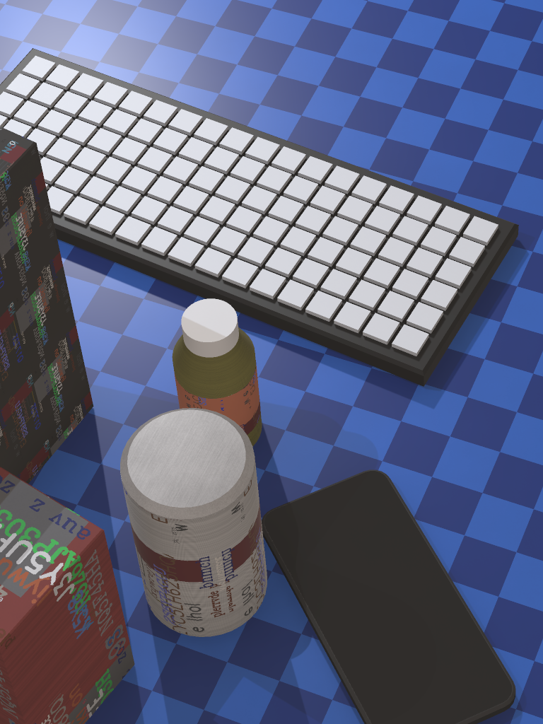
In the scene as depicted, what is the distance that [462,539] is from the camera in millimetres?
1005

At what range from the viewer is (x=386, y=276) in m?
1.100

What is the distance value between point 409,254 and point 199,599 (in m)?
0.278

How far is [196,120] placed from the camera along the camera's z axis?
46.80 inches

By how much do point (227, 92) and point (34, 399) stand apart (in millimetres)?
313

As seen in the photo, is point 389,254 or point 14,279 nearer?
point 14,279

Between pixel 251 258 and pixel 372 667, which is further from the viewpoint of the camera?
pixel 251 258

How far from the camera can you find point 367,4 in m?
1.273

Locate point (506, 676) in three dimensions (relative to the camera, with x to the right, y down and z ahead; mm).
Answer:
(120, 161, 944)

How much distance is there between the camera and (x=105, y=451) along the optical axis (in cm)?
105.4

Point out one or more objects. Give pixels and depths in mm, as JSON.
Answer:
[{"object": "can", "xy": [196, 520], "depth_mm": 884}, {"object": "keyboard", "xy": [254, 218], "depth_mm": 1134}]

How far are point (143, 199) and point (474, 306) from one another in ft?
0.712

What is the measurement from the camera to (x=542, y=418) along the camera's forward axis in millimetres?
1052

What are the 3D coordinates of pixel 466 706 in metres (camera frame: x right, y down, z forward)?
(0.099, 0.175, 0.935)

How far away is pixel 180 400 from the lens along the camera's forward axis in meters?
1.022

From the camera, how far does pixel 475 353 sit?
1083 millimetres

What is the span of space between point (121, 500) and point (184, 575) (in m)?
0.120

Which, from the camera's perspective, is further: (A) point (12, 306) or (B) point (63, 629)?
(A) point (12, 306)
